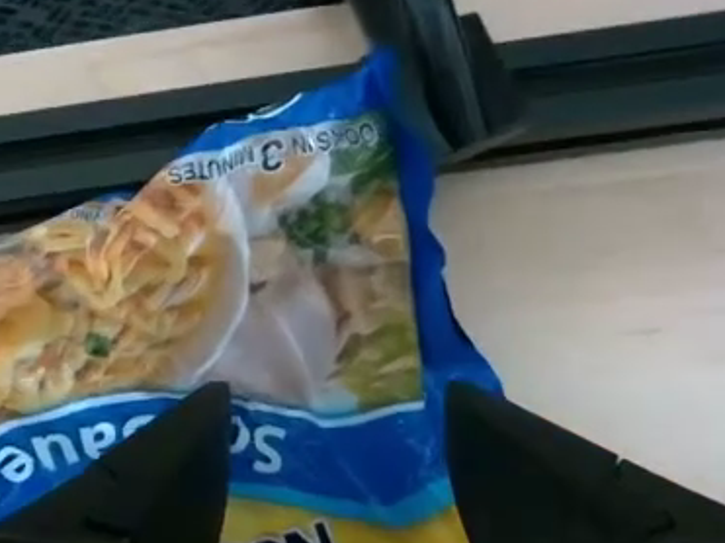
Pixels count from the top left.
1. Check whether the end effector's approach axis comes within 2 inches of the black frame rail located at 565,71. Reply YES or NO.
NO
2. If the end effector should aim straight at the blue-and-yellow packet located at 145,364, what in-plane move is needed?
Left 1.3 inches / up 0.4 inches
3. Along the gripper's pointing direction, would the black frame rail located at 565,71 lie beyond a 3.7 inches advance? Reply YES or NO.
NO
4. How far does the blue-and-yellow packet located at 145,364 lie from the point of view of this shot?
4.1 inches
